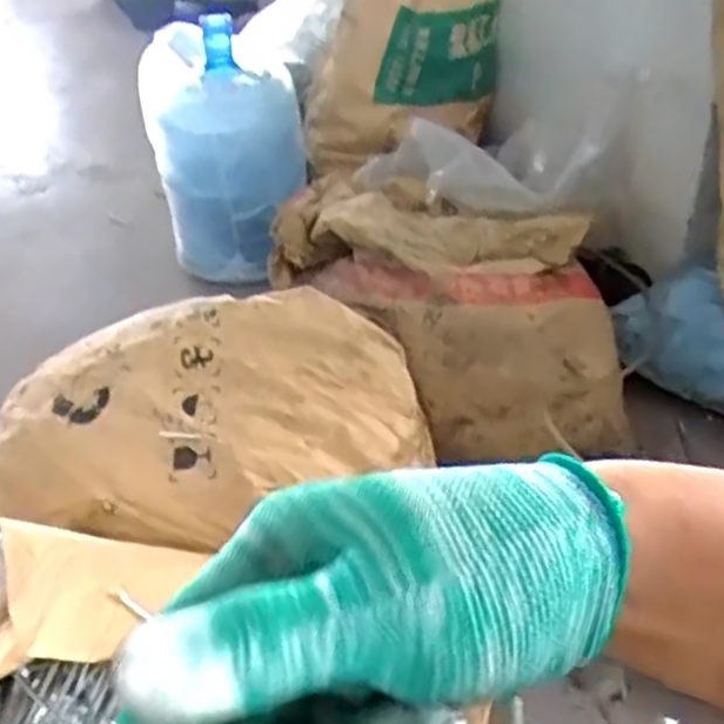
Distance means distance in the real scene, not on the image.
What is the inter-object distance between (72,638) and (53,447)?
252mm

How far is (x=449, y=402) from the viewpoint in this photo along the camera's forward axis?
1072mm

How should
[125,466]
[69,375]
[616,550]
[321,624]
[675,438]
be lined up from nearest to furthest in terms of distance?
[321,624] → [616,550] → [125,466] → [69,375] → [675,438]

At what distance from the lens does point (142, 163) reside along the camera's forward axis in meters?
2.004

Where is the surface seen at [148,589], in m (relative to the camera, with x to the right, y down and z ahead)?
(-0.214, 0.229, 0.844)

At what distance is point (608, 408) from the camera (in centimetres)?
110.9

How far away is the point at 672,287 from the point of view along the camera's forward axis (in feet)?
3.887

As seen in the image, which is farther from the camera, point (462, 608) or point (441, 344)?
point (441, 344)

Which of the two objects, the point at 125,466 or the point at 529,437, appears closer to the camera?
the point at 125,466

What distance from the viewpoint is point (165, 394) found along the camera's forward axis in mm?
971

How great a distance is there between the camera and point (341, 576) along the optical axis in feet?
0.679

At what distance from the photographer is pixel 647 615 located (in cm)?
24.5

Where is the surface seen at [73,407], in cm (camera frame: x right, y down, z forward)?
(-33.8, 5.3, 98.3)

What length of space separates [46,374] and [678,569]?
37.33 inches

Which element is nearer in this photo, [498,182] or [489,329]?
[489,329]

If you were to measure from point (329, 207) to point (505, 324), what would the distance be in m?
0.325

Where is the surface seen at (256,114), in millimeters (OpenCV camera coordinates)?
(-184, -432, 1470)

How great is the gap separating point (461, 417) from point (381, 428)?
0.145 meters

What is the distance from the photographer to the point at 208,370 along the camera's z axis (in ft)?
3.219

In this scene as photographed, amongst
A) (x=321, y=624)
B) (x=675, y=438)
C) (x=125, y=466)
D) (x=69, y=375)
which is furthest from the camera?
(x=675, y=438)

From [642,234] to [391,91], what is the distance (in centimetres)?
56.5

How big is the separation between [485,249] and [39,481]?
646mm

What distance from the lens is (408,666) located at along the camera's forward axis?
0.666 feet
